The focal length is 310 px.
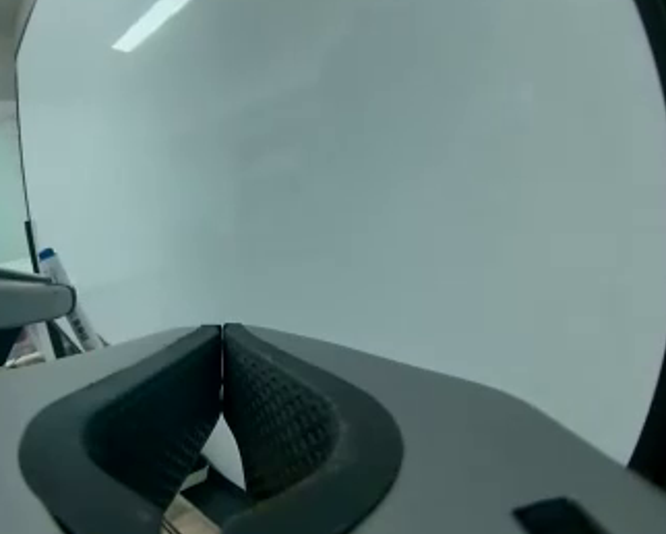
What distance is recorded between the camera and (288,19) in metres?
0.139

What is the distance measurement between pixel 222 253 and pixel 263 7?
0.175m

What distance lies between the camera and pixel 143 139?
238 millimetres

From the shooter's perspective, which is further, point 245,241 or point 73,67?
point 73,67

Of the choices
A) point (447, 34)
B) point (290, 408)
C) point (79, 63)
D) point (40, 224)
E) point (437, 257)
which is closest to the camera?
point (290, 408)

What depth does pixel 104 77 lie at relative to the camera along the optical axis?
247 millimetres

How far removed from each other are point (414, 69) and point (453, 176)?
0.168 ft

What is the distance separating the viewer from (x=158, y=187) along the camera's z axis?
245 mm

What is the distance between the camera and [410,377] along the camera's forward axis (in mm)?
87

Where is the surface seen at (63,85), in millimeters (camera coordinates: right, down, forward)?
(-428, -272, 317)

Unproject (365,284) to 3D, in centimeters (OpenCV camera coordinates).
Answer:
(1.7, 0.9, 17.7)

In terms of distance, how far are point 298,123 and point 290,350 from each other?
12.3cm

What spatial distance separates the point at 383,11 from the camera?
120mm

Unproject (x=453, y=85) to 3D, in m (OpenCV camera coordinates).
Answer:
(0.057, -0.073, 0.123)

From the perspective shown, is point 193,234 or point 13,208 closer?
point 193,234

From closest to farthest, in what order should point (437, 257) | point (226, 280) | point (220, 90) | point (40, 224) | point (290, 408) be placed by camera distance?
point (290, 408) → point (437, 257) → point (220, 90) → point (226, 280) → point (40, 224)

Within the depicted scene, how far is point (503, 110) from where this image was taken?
0.119 metres

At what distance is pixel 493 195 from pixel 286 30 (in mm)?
138

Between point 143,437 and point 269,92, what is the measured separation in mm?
175

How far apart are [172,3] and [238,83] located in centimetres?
11.5

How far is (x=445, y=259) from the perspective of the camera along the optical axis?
15.3 cm

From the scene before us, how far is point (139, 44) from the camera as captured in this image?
201 mm

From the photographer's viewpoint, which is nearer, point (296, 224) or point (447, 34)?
point (447, 34)
